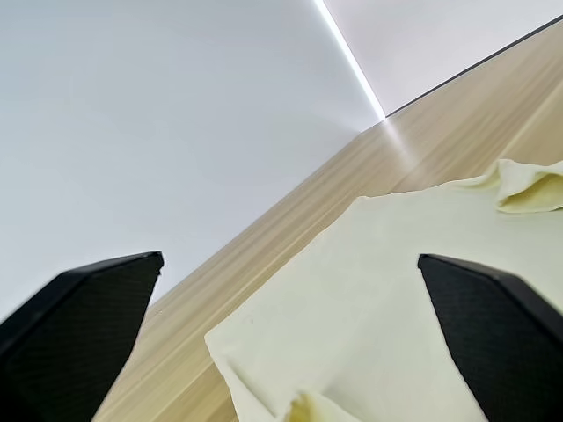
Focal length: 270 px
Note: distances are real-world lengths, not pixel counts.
The spot at (285, 130) and the spot at (99, 228) sit about 53.2 centimetres from each other.
Seen from the camera, the spot at (384, 94) lies at a depth of 87.4 centimetres.
The spot at (99, 228) is more remote from the camera than the spot at (167, 379) by 29.0 centimetres.
Seen from the camera, the spot at (79, 32) lies at a depth of 57.0 centimetres.
